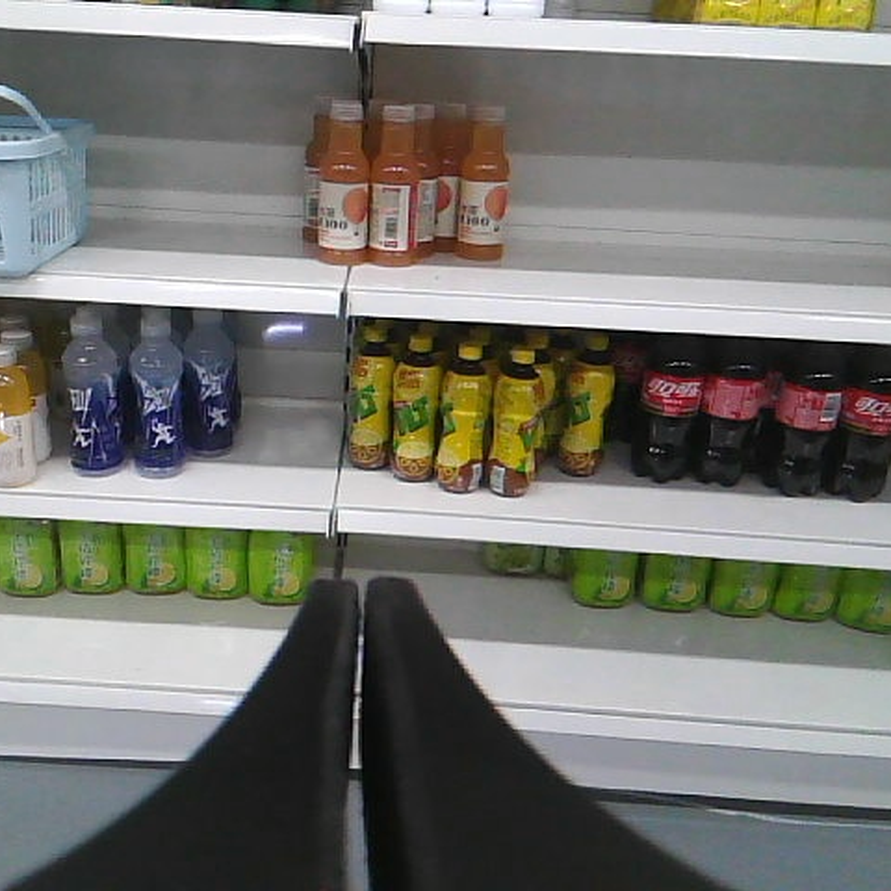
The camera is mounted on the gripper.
If tape were laid horizontally from the left edge of the picture, which would it reach using less tape, the coke or the peach-labelled juice bottle @ <346, 166>?
Answer: the peach-labelled juice bottle
Sweeping your eyes across from the right edge, would the coke be seen before or after the midpoint?
Answer: before
Scrolling through this picture from its lower end, which of the coke or the peach-labelled juice bottle @ <346, 166> do you come across first?
Answer: the coke
For a loop over y counting up from 0 in top-left-origin pixel coordinates, which is reached first, the peach-labelled juice bottle @ <346, 166> or the coke?
Answer: the peach-labelled juice bottle
